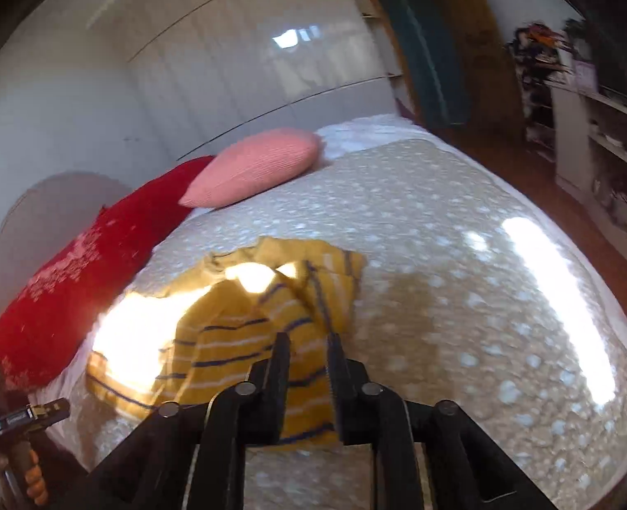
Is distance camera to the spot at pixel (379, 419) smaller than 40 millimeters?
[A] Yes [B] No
B
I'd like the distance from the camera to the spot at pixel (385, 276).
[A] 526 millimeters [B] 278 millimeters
B
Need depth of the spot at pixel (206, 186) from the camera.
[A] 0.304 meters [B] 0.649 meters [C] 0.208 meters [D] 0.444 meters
B
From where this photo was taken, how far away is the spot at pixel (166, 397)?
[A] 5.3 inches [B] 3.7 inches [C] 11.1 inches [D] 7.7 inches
D
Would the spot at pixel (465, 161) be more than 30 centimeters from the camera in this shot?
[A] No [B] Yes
B
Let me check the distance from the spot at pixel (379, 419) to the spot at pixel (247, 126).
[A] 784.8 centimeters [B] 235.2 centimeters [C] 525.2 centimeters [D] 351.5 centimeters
B
